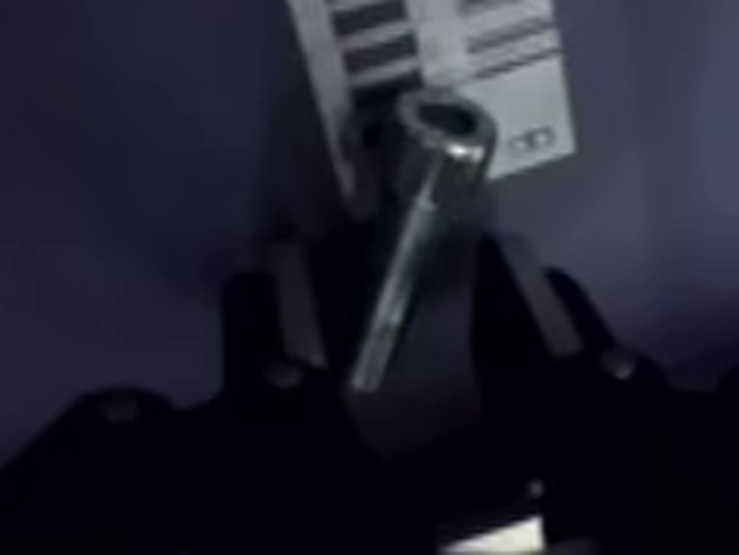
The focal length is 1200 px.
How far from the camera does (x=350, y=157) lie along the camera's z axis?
0.568ft

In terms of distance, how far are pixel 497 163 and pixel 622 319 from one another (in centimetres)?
4.2

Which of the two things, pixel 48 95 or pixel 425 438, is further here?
pixel 425 438

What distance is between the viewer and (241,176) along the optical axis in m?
0.171

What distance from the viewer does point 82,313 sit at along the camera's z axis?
0.180 metres

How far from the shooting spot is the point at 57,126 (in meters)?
0.161

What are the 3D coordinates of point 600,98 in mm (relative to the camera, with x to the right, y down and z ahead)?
(35, -26, 176)

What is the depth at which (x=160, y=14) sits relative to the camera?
0.154 meters

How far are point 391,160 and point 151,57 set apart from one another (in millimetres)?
37

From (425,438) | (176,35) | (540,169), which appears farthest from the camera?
(425,438)

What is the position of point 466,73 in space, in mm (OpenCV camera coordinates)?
(14, -29, 169)

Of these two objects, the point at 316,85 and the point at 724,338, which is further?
the point at 724,338

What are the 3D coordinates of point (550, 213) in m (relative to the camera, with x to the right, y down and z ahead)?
(0.028, -0.010, 0.187)

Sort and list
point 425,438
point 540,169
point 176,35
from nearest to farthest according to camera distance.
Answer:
point 176,35 → point 540,169 → point 425,438

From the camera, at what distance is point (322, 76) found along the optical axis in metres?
0.165

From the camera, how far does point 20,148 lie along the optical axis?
0.529 ft

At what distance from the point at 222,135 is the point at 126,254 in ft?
0.079

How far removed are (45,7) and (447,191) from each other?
0.061 metres

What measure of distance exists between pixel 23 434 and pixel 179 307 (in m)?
0.037

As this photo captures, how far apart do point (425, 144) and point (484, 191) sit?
0.021 m

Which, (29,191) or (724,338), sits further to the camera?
(724,338)

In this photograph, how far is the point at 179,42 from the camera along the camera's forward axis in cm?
15.7

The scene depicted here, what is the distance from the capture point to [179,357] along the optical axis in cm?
18.8
